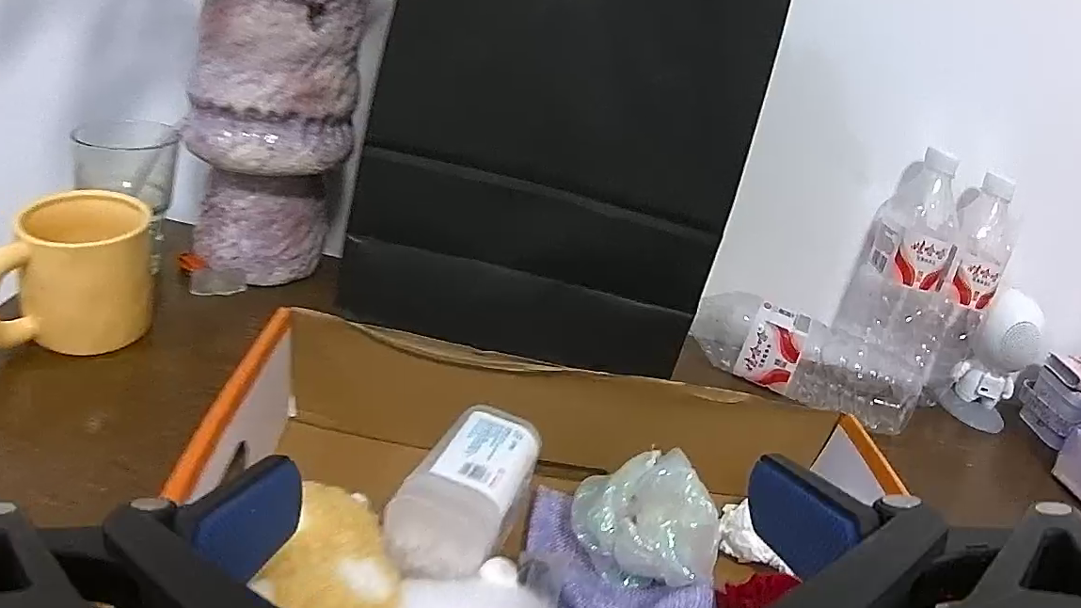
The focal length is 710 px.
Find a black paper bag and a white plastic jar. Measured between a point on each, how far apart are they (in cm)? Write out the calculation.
Black paper bag: at (561, 129), depth ≈ 45.5 cm
White plastic jar: at (476, 468), depth ≈ 28.1 cm
Gap in the image plane ≈ 18.3 cm
Depth gap = 45.5 − 28.1 = 17.4 cm
Total distance = √(gap in the image plane² + depth gap²) = √(18.3² + 17.4²) = 25.3 cm
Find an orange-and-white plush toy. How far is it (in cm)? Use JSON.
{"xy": [335, 552], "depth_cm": 23.2}
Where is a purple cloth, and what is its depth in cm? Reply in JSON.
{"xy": [627, 600], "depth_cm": 28.4}
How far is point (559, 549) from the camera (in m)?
0.319
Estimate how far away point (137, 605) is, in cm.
8.0
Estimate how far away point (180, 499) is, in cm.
21.6
